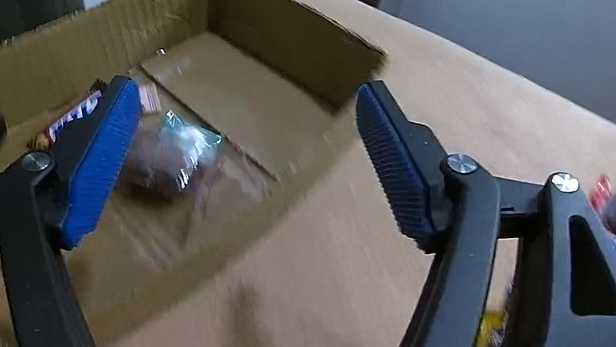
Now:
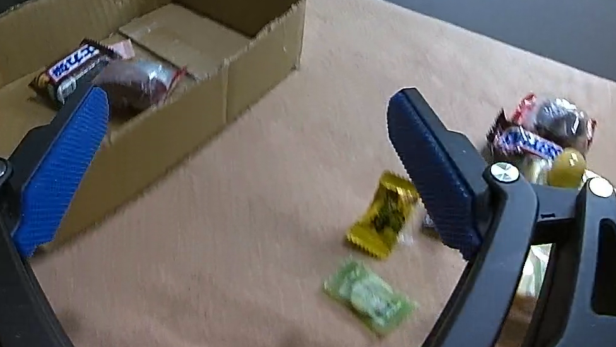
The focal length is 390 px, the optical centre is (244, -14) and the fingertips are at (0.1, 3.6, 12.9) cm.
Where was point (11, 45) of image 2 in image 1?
[4, 87]
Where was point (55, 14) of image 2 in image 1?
[62, 48]
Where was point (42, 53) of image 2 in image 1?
[43, 97]
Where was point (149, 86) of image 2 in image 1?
[183, 179]
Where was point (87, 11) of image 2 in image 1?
[102, 44]
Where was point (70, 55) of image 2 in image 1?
[77, 107]
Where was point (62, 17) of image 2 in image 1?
[70, 51]
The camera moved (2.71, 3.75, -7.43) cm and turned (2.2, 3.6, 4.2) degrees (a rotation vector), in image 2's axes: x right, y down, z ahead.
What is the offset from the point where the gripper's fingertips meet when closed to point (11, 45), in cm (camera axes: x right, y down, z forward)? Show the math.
Same point in image 1: (4, 87)
Lens distortion: too large to triangulate
Estimated depth ≈ 27.4 cm
Right of the camera ≈ -19.0 cm
Down from the camera ≈ 4.9 cm
From the fingertips = (right, down, depth) − fingertips = (-19.0, 4.9, 27.4) − (0.1, 3.6, 12.9) = (-19.1, 1.3, 14.5) cm
Would the fingertips close on that exact spot? no
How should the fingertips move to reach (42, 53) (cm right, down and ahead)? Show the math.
Same point in image 1: (43, 97)
Lens distortion: too large to triangulate
Estimated depth ≈ 29.7 cm
Right of the camera ≈ -17.2 cm
Down from the camera ≈ 5.7 cm
From the fingertips = (right, down, depth) − fingertips = (-17.2, 5.7, 29.7) − (0.1, 3.6, 12.9) = (-17.3, 2.1, 16.8) cm
Would the fingertips close on that exact spot? no
